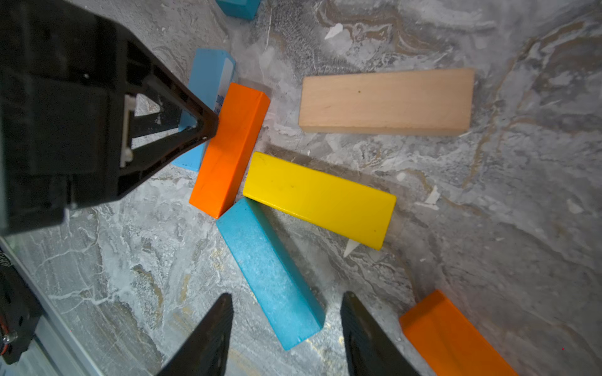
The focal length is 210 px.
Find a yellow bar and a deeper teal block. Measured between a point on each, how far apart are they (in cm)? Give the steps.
Yellow bar: pixel (341, 205), depth ≈ 12.3 cm
Deeper teal block: pixel (293, 311), depth ≈ 12.8 cm
Gap across the image ≈ 6.7 cm
Depth gap = 12.8 − 12.3 = 0.5 cm
Total distance = √(gap across the image² + depth gap²) = √(6.7² + 0.5²) = 6.7 cm
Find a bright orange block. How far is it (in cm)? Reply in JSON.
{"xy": [245, 106], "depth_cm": 14.9}
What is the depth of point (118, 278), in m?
0.20
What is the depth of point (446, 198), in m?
0.12
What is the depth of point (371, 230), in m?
0.12
